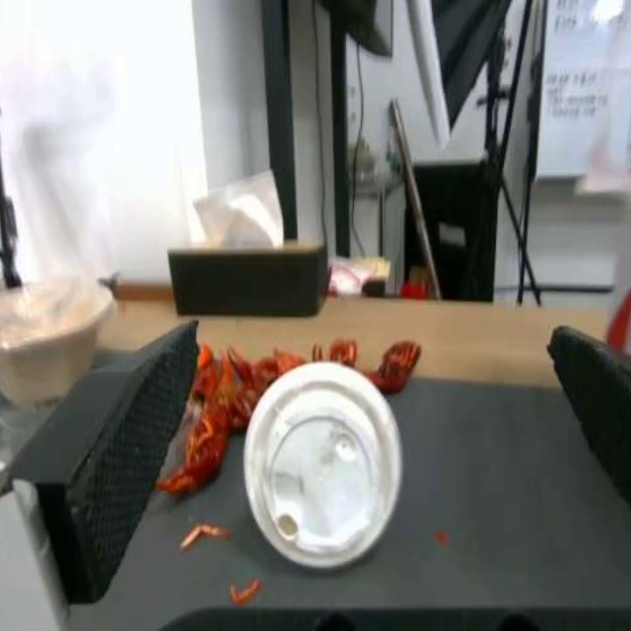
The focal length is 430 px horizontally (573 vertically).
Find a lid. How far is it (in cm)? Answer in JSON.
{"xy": [323, 460], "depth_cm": 23.4}
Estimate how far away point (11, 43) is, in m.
0.77
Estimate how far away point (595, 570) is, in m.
0.24
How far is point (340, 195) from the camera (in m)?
1.33
